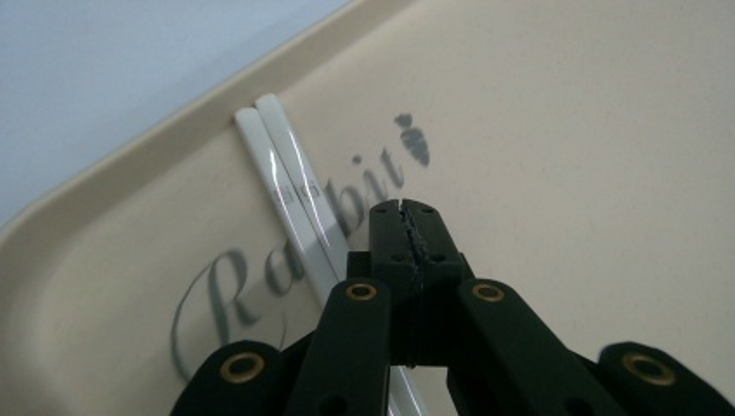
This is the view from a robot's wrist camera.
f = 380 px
The depth gap between the spot at (455, 356) and the farther spot at (477, 115) is 6.8 cm.
The vector from the spot at (233, 129) to the spot at (515, 21) has a length of 12.7 cm.
Relative to the camera, the spot at (233, 129) sits at a depth of 12.2 cm.
Relative to the camera, the spot at (189, 266) sits at a depth of 10.8 cm.
The direct distance between the spot at (455, 356) and the spot at (132, 151) works out to 10.0 cm.
Comparing the spot at (515, 21) with the spot at (572, 305), the object at greater depth is the spot at (515, 21).
Looking through the camera, the spot at (132, 151) is about 10.6 cm away.
